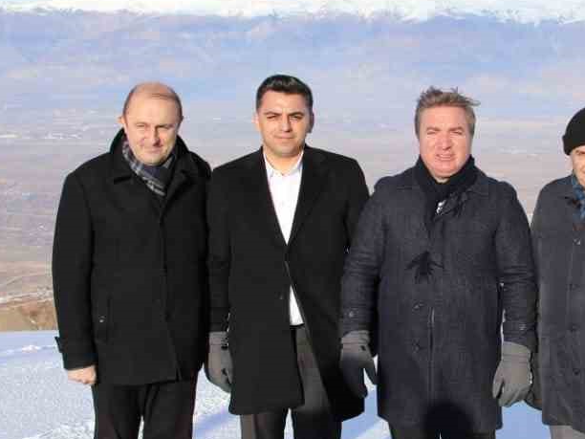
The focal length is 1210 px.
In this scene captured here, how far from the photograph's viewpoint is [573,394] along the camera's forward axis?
395cm

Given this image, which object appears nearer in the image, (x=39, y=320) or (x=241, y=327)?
(x=241, y=327)

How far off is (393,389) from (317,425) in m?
0.34

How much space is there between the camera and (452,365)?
409 centimetres

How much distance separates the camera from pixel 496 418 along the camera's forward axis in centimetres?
418

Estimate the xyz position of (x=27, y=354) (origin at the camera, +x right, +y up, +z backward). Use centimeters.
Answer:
(-235, -120, -1119)

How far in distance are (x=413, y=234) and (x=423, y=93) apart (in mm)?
507

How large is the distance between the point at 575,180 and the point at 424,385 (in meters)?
0.87

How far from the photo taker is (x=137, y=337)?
14.2 feet

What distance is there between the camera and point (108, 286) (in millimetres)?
4357

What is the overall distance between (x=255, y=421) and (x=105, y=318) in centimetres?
64

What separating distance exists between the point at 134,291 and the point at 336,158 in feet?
2.80

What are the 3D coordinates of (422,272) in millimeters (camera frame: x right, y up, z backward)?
(443, -179, -4099)

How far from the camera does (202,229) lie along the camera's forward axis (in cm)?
443

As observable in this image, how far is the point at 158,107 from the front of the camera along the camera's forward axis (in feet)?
13.9

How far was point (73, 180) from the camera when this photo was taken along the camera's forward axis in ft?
14.1

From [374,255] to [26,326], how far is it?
71.2ft

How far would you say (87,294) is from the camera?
4.36 metres

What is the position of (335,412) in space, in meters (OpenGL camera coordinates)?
(0.15, -0.69, -4.38)

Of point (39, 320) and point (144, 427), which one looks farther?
point (39, 320)

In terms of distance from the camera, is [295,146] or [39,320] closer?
[295,146]
